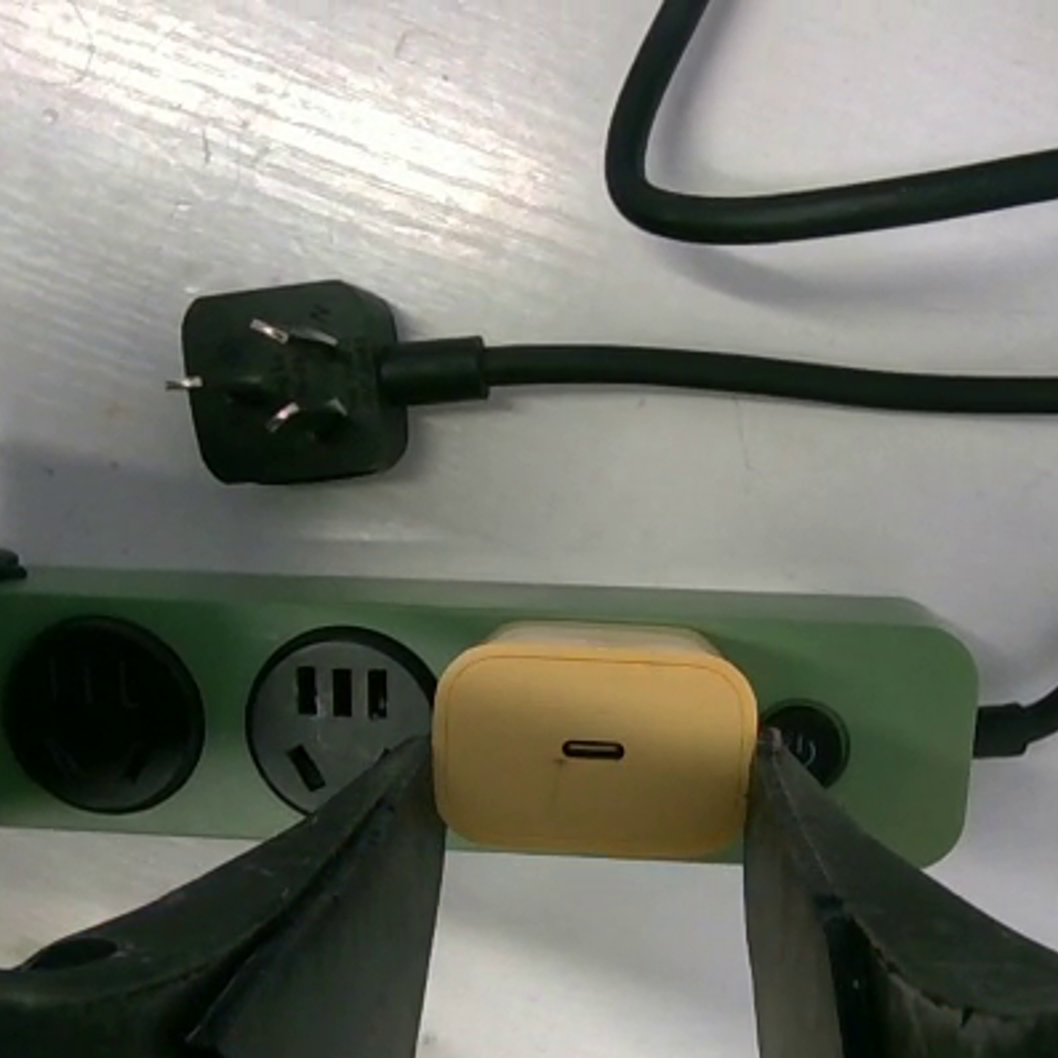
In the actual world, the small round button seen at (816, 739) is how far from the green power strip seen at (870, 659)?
About 1.7 centimetres
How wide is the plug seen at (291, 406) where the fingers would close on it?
About 3.4 centimetres
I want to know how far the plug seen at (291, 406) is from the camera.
About 18.2 centimetres
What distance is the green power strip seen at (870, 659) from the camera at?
About 18.1 centimetres
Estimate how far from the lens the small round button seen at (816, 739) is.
About 18.3 centimetres
